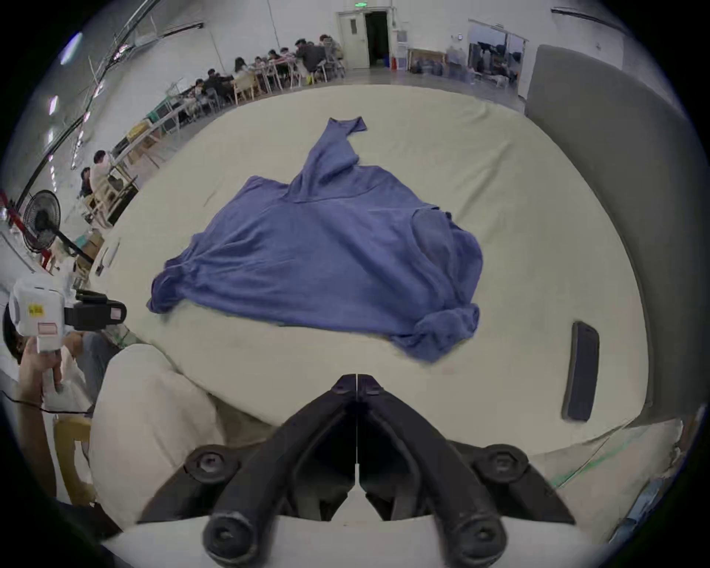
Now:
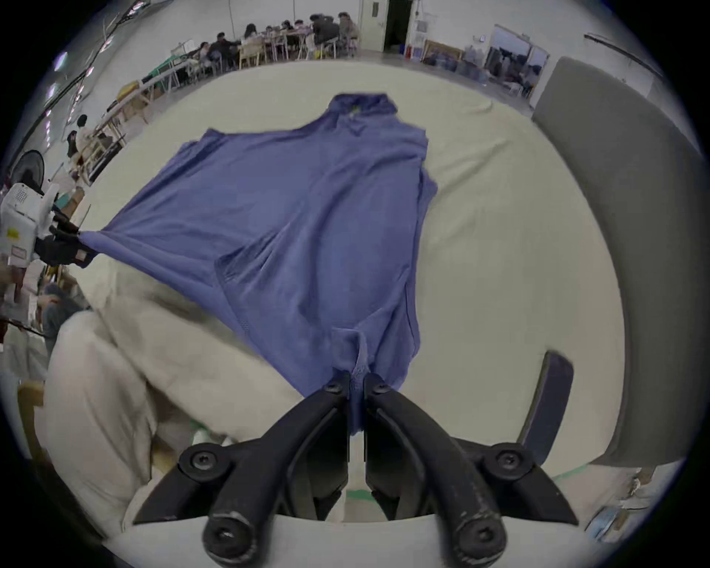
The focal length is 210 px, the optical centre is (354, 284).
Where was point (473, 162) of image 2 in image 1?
[485, 171]
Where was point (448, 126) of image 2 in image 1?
[456, 140]
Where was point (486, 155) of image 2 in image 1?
[494, 162]
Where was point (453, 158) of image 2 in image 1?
[468, 170]
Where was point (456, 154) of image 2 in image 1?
[470, 167]
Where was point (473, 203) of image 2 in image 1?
[494, 209]
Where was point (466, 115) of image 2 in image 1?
[467, 125]
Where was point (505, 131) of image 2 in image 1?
[503, 134]
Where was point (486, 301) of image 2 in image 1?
[520, 287]
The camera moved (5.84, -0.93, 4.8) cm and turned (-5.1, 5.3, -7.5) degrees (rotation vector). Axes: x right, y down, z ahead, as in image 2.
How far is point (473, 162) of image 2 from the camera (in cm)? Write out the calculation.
Match in image 1: (485, 171)
Lens distortion: too large to triangulate
Estimated depth ≈ 31.8 cm
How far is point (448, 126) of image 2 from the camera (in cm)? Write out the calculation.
Match in image 1: (456, 140)
Lens distortion: too large to triangulate
Estimated depth ≈ 37.5 cm
